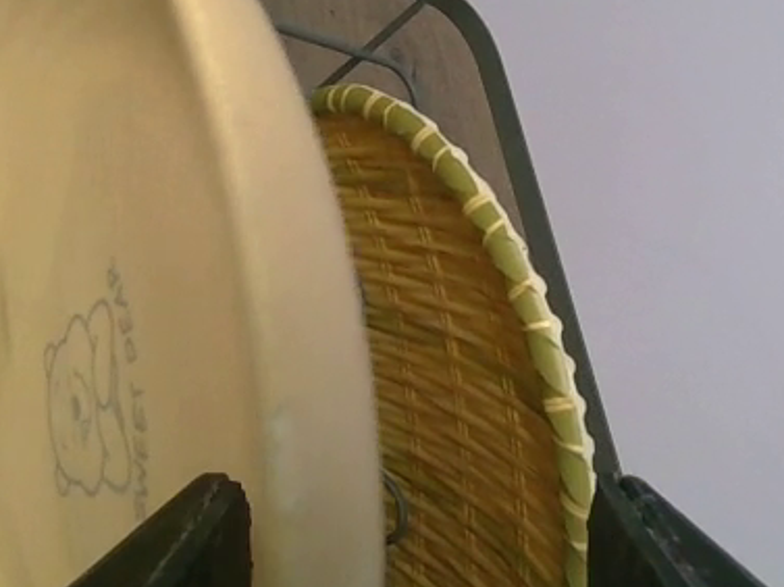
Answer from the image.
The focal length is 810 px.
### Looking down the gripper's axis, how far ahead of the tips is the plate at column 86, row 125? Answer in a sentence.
Measured along the approach axis, the fingertips are short of the plate at column 86, row 125 by 74 mm.

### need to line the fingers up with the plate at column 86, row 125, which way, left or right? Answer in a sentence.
Relative to the end effector, the plate at column 86, row 125 falls on the left.

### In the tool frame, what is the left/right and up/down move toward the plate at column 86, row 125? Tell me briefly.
You'd move 63 mm to the left and 25 mm up.

